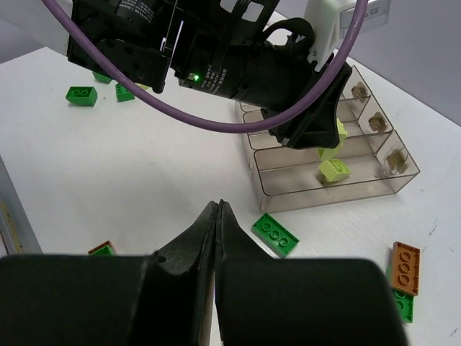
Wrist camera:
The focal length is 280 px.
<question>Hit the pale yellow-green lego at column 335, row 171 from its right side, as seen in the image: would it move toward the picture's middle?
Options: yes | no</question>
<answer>yes</answer>
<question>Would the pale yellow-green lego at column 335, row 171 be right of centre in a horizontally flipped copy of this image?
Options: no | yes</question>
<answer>no</answer>
